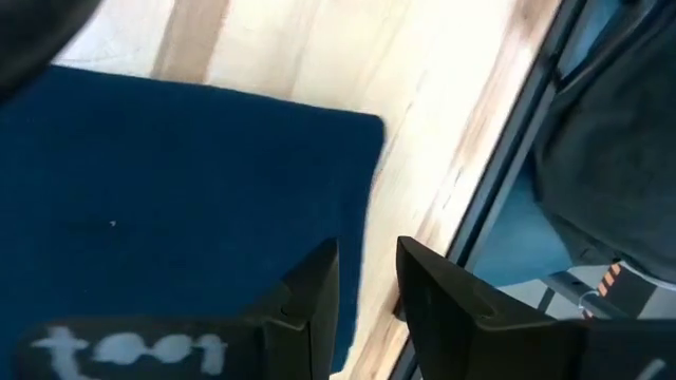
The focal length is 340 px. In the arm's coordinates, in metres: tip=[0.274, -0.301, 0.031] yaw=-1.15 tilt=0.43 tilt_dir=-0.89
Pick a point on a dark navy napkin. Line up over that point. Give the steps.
Dark navy napkin: pixel (181, 201)
Where the gripper would land: (329, 220)
Gap right in the picture: about -0.055 m
Gap up in the picture: about 0.015 m
Picture right, in the arm's axes = (cos(yaw), sin(yaw)) = (cos(-1.15), sin(-1.15)) = (0.408, -0.913)
Picture up, in the arm's axes = (-sin(yaw), cos(yaw)) = (0.913, 0.408)
Move = gap right * picture right + gap up * picture up = -0.055 * (0.408, -0.913) + 0.015 * (0.913, 0.408) = (-0.009, 0.056) m
New position = tip + move = (0.274, -0.301) + (-0.009, 0.056) = (0.265, -0.245) m
Distance to move = sqrt((-0.009)^2 + 0.056^2) = 0.057 m
Lined up to begin with (within 0.02 m)? 0.057 >= 0.02, so no
